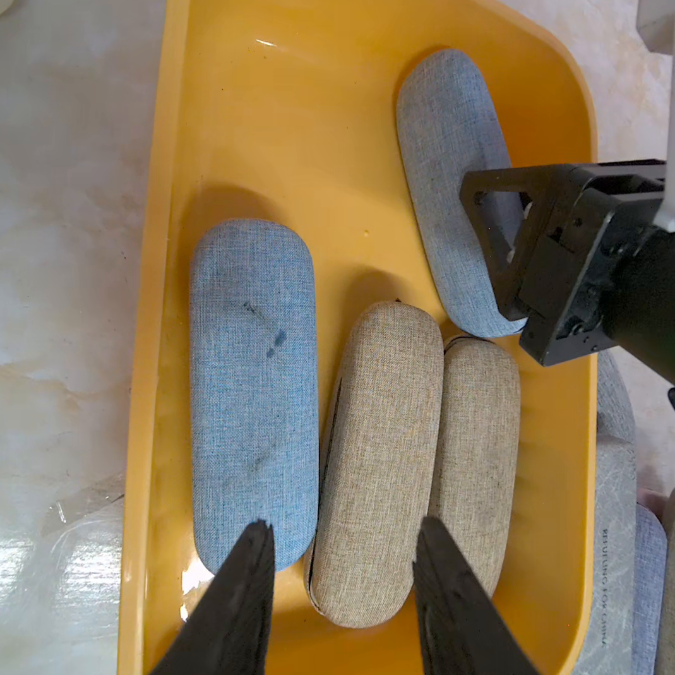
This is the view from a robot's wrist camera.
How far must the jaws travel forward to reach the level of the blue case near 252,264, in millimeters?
The blue case near 252,264 is 119 millimeters ahead.

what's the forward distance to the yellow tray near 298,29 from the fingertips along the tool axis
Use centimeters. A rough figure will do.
It's 21 centimeters.

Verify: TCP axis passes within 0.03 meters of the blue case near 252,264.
No

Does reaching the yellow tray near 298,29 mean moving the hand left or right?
That's left.

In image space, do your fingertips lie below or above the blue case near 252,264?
In the photo, the fingertips are below the blue case near 252,264.

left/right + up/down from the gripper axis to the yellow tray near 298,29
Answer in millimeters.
The gripper should go 21 millimeters left and 112 millimeters up.

